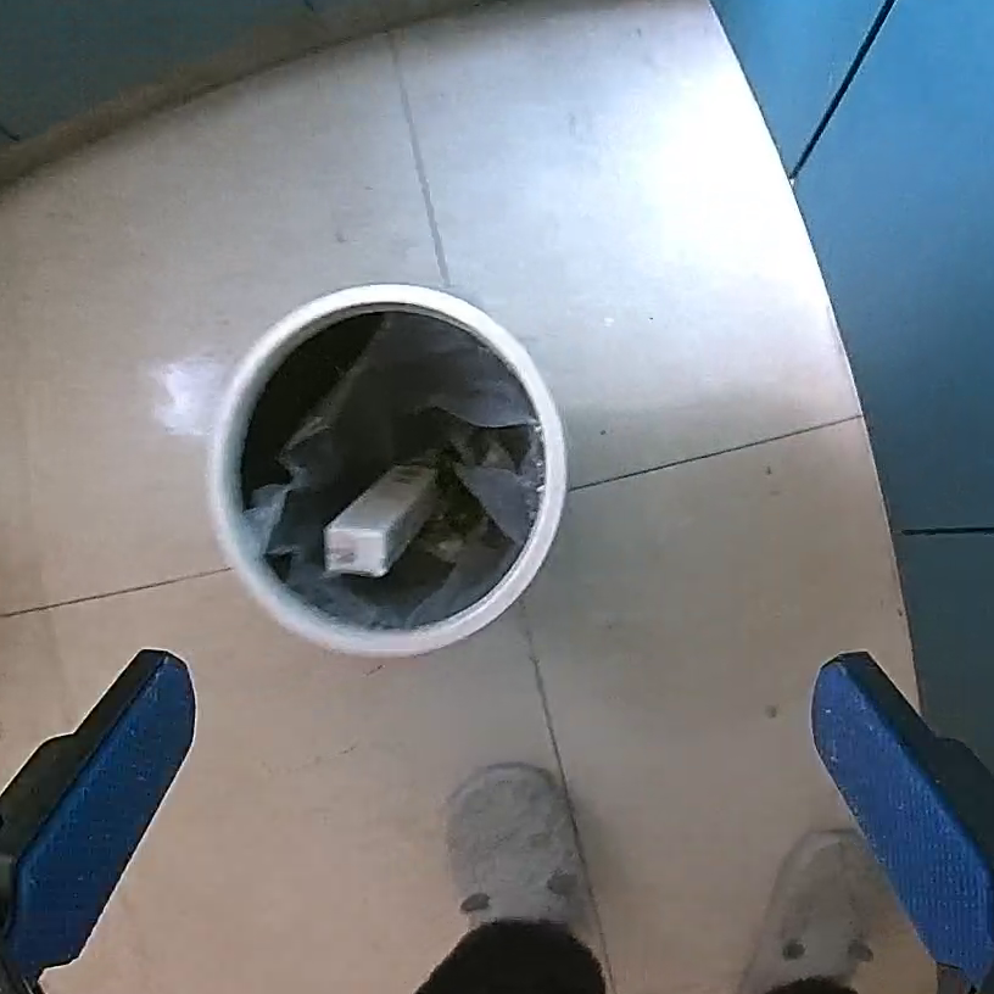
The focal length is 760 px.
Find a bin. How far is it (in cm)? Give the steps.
Location: (264, 556)
Opposite edges: (378, 285), (396, 657)
Size in pixels = √((396 - 378)² + (657 - 285)²) = 372 px
Actual size ≈ 24.5 cm
Depth = focal length × actual size / size in pixels = 760 × 24.5 / 372 = 50.1 cm
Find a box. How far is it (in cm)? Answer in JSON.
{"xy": [380, 537], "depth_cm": 54.9}
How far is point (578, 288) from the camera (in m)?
0.75
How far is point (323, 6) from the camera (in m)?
0.72
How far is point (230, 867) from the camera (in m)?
0.72
